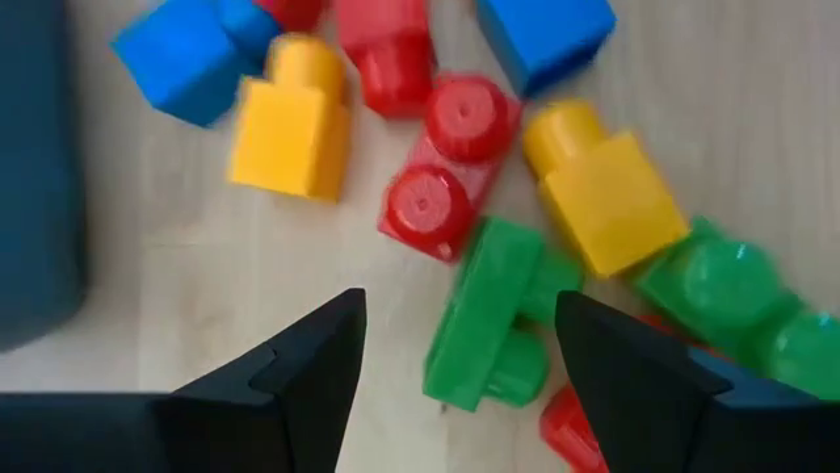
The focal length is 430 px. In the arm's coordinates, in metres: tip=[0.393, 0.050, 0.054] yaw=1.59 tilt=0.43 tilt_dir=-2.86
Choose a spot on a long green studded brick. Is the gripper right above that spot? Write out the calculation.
Long green studded brick: at (488, 356)
Spot straight below the gripper: (465, 305)
Gap right in the picture ~ 0.008 m
Gap up in the picture ~ -0.016 m
Picture right, in the arm's axes = (cos(yaw), sin(yaw)) = (cos(1.59), sin(1.59)) = (-0.019, 1.000)
Picture up, in the arm's axes = (-sin(yaw), cos(yaw)) = (-1.000, -0.019)
Move = gap right * picture right + gap up * picture up = 0.008 * (-0.019, 1.000) + (-0.016) * (-1.000, -0.019) = (0.016, 0.008) m
New position = tip + move = (0.393, 0.050) + (0.016, 0.008) = (0.409, 0.058) m
Distance to move = sqrt(0.016**2 + 0.008**2) = 0.018 m
Lined up (within 0.02 m)? 0.018 < 0.02, so yes
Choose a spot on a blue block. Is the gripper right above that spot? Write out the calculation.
Blue block: at (188, 65)
Spot straight below the gripper: (465, 305)
Gap right in the picture ~ -0.098 m
Gap up in the picture ~ 0.085 m
Picture right, in the arm's axes = (cos(yaw), sin(yaw)) = (cos(1.59), sin(1.59)) = (-0.019, 1.000)
Picture up, in the arm's axes = (-sin(yaw), cos(yaw)) = (-1.000, -0.019)
Move = gap right * picture right + gap up * picture up = -0.098 * (-0.019, 1.000) + 0.085 * (-1.000, -0.019) = (-0.083, -0.100) m
New position = tip + move = (0.393, 0.050) + (-0.083, -0.100) = (0.310, -0.050) m
Distance to move = sqrt((-0.083)**2 + (-0.100)**2) = 0.130 m
Lined up (within 0.02 m)? 0.130 >= 0.02, so no
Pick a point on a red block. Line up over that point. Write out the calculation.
Red block: at (436, 195)
Spot straight below the gripper: (465, 305)
Gap right in the picture ~ -0.008 m
Gap up in the picture ~ 0.035 m
Picture right, in the arm's axes = (cos(yaw), sin(yaw)) = (cos(1.59), sin(1.59)) = (-0.019, 1.000)
Picture up, in the arm's axes = (-sin(yaw), cos(yaw)) = (-1.000, -0.019)
Move = gap right * picture right + gap up * picture up = -0.008 * (-0.019, 1.000) + 0.035 * (-1.000, -0.019) = (-0.035, -0.009) m
New position = tip + move = (0.393, 0.050) + (-0.035, -0.009) = (0.358, 0.041) m
Distance to move = sqrt((-0.035)**2 + (-0.009)**2) = 0.036 m
Lined up to begin with (within 0.02 m)? 0.036 >= 0.02, so no
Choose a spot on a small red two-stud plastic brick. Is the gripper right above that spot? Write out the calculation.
Small red two-stud plastic brick: at (567, 434)
Spot straight below the gripper: (465, 305)
Gap right in the picture ~ 0.033 m
Gap up in the picture ~ -0.042 m
Picture right, in the arm's axes = (cos(yaw), sin(yaw)) = (cos(1.59), sin(1.59)) = (-0.019, 1.000)
Picture up, in the arm's axes = (-sin(yaw), cos(yaw)) = (-1.000, -0.019)
Move = gap right * picture right + gap up * picture up = 0.033 * (-0.019, 1.000) + (-0.042) * (-1.000, -0.019) = (0.041, 0.034) m
New position = tip + move = (0.393, 0.050) + (0.041, 0.034) = (0.434, 0.084) m
Distance to move = sqrt(0.041**2 + 0.034**2) = 0.053 m
Lined up (within 0.02 m)? 0.053 >= 0.02, so no
